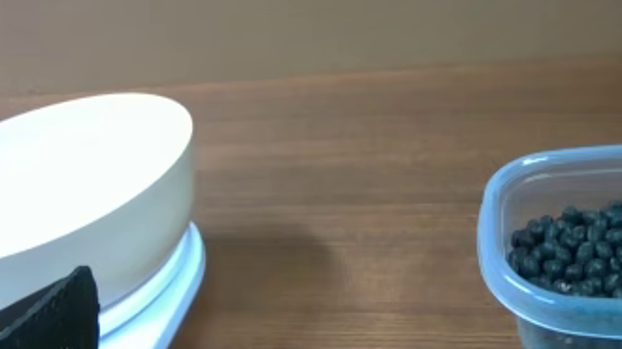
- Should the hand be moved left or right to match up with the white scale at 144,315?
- left
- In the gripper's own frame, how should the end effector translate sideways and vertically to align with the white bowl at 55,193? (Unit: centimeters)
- left by 22.4 cm / down by 15.8 cm
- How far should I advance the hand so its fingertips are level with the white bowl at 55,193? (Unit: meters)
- 0.260 m
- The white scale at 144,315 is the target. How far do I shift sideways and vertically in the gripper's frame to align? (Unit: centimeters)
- left by 13.7 cm / down by 17.9 cm
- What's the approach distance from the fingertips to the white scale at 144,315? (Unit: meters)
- 0.175 m
